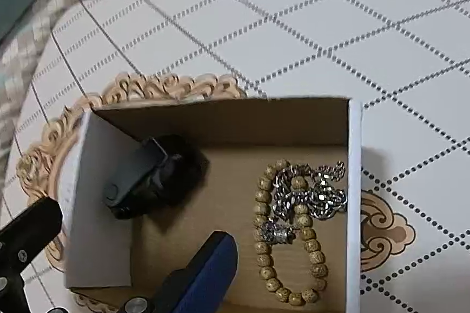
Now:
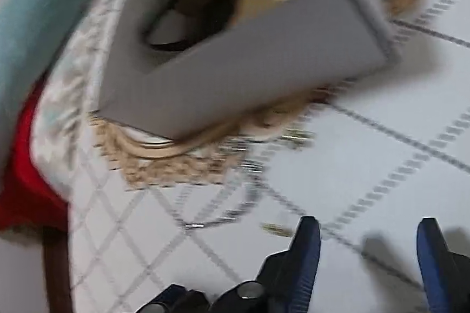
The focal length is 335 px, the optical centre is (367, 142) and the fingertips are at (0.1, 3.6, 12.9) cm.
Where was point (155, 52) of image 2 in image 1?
[113, 219]
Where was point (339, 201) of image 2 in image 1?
out of view
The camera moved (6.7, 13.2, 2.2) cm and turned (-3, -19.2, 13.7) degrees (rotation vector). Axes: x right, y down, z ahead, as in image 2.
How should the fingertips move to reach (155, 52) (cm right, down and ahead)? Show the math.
In image 1: (113, 219)
Lens distortion: too large to triangulate
Depth ~ 20.9 cm
Right of the camera ~ -16.0 cm
Down from the camera ~ -6.8 cm
From the fingertips = (right, down, depth) - fingertips = (-16.0, -6.8, 20.9) - (0.1, 3.6, 12.9) = (-16.1, -10.4, 8.0) cm
Between the fingers? no
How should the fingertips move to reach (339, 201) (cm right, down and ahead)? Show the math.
In image 1: out of view, so can't triangulate
Depth ~ 16.1 cm
Right of the camera = (x - centre x) * depth / focal length = (339 - 367) * 16.1 / 335 = -1.3 cm
Down from the camera = (y - centre y) * depth / focal length = (201 - 142) * 16.1 / 335 = 2.8 cm
From the fingertips = (right, down, depth) - fingertips = (-1.3, 2.8, 16.1) - (0.1, 3.6, 12.9) = (-1.4, -0.8, 3.2) cm
Between the fingers? no
